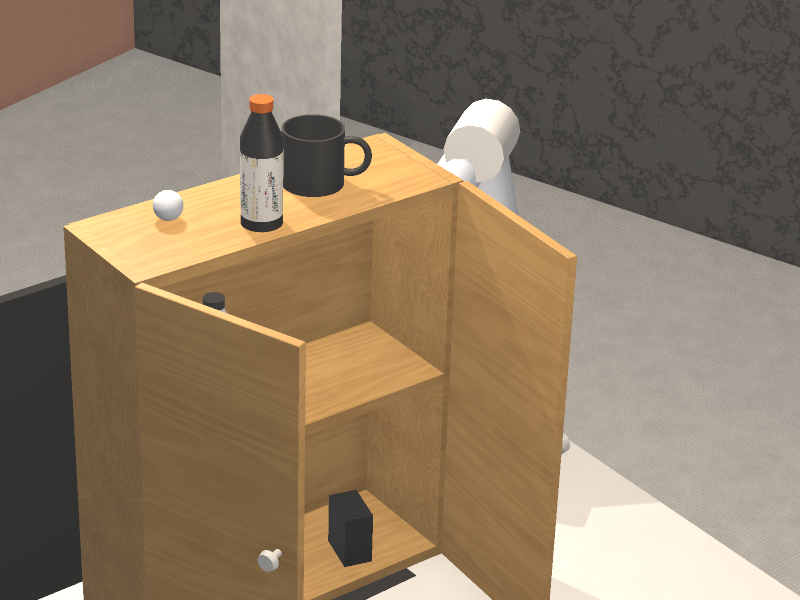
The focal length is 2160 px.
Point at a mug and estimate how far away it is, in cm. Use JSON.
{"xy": [317, 155], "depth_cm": 284.4}
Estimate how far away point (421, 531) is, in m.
3.242
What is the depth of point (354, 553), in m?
3.162
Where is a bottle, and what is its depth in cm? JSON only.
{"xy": [261, 168], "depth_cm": 273.8}
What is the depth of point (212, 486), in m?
2.724
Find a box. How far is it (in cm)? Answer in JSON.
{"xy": [350, 528], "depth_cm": 313.6}
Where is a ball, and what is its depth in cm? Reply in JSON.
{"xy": [168, 205], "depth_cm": 277.8}
